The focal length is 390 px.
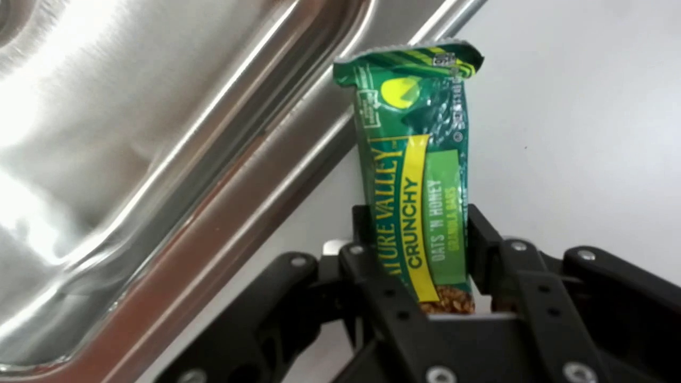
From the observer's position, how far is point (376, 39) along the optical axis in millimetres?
176

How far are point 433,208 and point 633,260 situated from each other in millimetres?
139

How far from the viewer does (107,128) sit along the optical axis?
277 mm

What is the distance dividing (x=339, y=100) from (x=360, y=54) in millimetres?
43

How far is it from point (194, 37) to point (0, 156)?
16.7cm

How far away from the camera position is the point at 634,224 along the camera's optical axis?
203mm

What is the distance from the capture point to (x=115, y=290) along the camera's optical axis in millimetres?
282

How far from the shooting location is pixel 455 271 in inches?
5.97

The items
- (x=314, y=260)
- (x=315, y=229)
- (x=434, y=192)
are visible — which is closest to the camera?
(x=314, y=260)

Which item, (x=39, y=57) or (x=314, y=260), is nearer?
(x=314, y=260)

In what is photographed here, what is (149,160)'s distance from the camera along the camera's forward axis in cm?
28.3

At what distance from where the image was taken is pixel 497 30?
0.179 metres

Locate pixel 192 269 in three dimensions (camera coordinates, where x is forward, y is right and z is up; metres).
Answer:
(0.207, -0.080, -0.041)

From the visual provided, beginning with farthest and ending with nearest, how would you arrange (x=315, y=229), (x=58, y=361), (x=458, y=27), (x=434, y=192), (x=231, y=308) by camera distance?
(x=58, y=361)
(x=315, y=229)
(x=458, y=27)
(x=434, y=192)
(x=231, y=308)

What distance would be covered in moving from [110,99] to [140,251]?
0.109 metres

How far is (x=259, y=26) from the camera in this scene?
257 millimetres

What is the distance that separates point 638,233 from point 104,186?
0.342 m

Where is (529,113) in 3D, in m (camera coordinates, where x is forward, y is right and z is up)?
(0.188, 0.090, 0.038)

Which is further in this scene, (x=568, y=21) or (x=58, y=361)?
(x=58, y=361)

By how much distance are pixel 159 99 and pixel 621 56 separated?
0.273m

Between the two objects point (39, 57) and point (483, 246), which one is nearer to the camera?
point (483, 246)

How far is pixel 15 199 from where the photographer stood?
0.288 metres

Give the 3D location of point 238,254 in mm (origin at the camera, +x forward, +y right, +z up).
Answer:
(205, -55, -32)
